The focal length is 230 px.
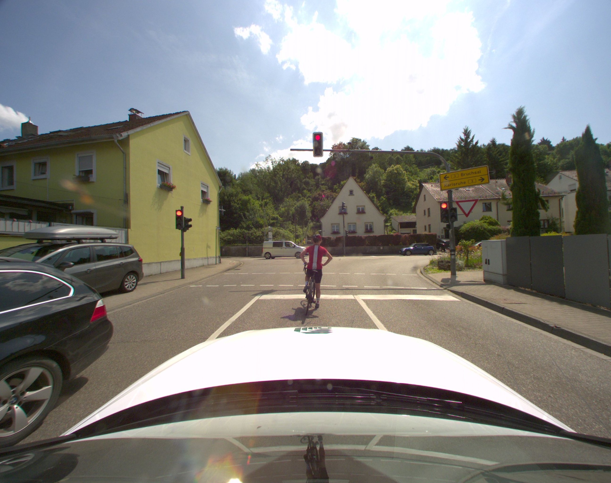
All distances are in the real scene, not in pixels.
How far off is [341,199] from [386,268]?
24.2 meters

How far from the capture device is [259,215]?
3890cm

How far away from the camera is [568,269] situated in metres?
5.09

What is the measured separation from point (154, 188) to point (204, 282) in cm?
591

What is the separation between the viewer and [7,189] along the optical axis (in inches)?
455

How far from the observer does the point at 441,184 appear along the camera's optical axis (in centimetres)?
998

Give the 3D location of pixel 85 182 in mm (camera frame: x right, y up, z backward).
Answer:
(-10300, 2602, -10510)

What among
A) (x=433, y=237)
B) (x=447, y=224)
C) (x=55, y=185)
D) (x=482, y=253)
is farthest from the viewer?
(x=447, y=224)

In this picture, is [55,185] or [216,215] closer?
[55,185]

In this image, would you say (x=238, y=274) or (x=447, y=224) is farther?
(x=447, y=224)

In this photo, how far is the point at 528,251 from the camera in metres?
6.15

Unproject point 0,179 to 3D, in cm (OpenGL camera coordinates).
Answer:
(-1583, 304, -1170)

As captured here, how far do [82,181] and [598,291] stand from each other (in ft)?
57.5

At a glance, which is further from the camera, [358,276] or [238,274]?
[238,274]

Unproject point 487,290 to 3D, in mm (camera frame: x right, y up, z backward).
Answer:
(4890, -1375, -6275)

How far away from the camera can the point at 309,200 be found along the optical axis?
7275 centimetres

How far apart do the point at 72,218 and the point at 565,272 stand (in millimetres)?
17847

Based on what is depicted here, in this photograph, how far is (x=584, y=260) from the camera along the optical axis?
4758 millimetres

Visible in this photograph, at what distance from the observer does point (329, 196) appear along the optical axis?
68104 millimetres

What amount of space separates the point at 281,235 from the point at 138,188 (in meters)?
26.2

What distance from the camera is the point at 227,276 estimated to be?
11.1m

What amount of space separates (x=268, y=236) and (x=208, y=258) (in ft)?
60.5

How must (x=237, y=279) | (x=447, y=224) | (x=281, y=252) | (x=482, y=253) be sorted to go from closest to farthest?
1. (x=482, y=253)
2. (x=237, y=279)
3. (x=281, y=252)
4. (x=447, y=224)
